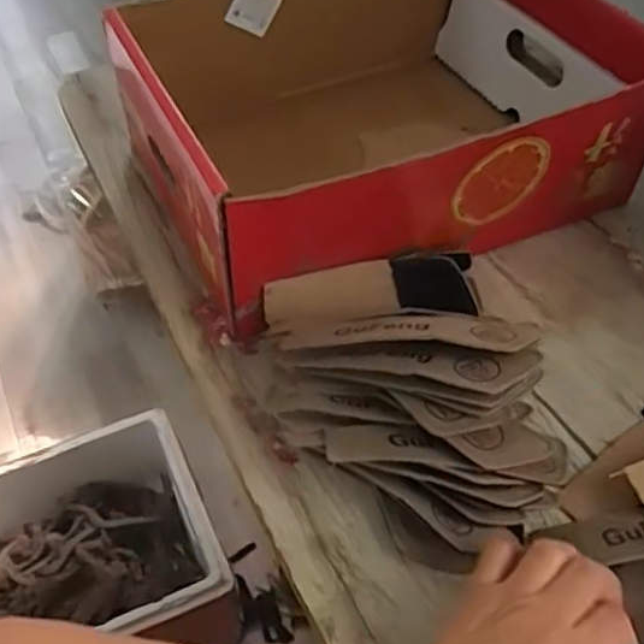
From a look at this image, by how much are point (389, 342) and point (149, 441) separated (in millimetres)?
585

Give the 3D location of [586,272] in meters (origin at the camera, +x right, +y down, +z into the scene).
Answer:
(0.218, -0.041, 0.637)

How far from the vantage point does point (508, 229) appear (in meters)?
0.639

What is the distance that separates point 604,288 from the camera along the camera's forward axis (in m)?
0.626

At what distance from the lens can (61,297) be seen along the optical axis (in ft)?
4.509

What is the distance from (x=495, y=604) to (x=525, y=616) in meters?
0.016

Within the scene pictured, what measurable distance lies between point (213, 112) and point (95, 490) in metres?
0.545

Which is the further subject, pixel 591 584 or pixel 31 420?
pixel 31 420

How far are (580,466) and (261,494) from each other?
0.684 feet

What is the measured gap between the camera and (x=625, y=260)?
2.114 ft

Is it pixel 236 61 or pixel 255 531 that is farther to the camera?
pixel 255 531

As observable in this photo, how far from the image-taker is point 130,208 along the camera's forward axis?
689 mm

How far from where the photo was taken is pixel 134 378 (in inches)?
48.35

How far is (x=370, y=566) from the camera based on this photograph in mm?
460

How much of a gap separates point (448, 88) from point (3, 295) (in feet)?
3.291

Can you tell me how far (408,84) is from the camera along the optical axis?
2.671 feet

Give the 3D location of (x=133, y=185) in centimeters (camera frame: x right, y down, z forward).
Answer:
(-17.7, -12.7, 68.8)

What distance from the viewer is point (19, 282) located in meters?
1.459

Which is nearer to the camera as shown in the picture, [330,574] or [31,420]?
[330,574]

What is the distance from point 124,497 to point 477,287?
63.2 centimetres

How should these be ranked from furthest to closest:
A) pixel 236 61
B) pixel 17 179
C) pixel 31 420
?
pixel 17 179 → pixel 31 420 → pixel 236 61

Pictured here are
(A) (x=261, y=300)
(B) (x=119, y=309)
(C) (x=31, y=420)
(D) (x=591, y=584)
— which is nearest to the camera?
(D) (x=591, y=584)

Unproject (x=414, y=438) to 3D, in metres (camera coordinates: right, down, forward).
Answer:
(0.055, 0.069, 0.454)
